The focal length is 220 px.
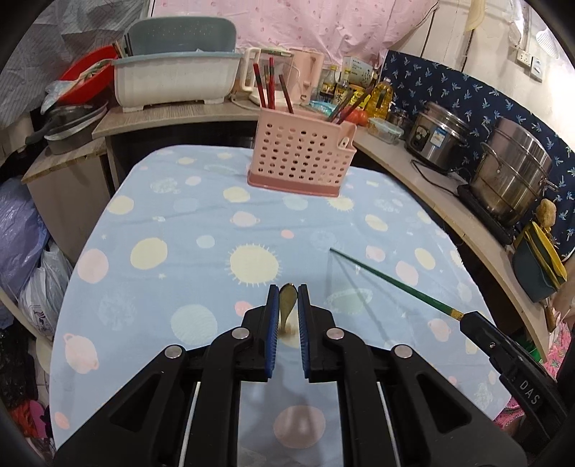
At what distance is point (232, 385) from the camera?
52 millimetres

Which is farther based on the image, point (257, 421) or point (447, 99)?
point (447, 99)

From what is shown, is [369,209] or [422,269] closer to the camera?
[422,269]

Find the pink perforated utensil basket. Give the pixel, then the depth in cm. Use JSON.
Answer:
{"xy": [302, 158], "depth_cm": 36.7}

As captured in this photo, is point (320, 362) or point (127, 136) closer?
point (320, 362)

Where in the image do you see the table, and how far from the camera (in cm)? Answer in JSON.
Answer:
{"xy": [151, 223], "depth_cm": 27.3}

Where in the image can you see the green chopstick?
[388,277]

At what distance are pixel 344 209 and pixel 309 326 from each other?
1.137 feet

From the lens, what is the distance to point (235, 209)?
33.6cm

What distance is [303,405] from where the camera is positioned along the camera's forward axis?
15.8 centimetres

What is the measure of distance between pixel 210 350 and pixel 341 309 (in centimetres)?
20.9

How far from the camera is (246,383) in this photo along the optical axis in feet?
0.541

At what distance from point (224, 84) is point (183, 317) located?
2.125ft

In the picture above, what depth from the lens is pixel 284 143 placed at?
34.7cm

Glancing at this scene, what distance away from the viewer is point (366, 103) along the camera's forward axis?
901 mm

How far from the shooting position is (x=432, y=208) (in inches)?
20.38

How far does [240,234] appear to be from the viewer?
0.300 metres

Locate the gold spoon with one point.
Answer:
[288,305]

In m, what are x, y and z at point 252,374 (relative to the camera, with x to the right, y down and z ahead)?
(-0.012, 0.049, 0.065)

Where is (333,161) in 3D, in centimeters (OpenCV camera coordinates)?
(8.2, -13.0, 38.0)

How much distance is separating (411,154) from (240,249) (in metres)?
0.856
